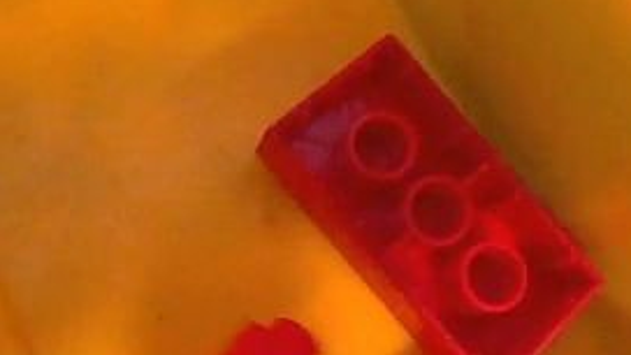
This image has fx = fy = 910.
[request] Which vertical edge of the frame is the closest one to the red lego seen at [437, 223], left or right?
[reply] Right
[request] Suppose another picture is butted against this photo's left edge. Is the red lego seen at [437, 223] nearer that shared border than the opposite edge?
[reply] No
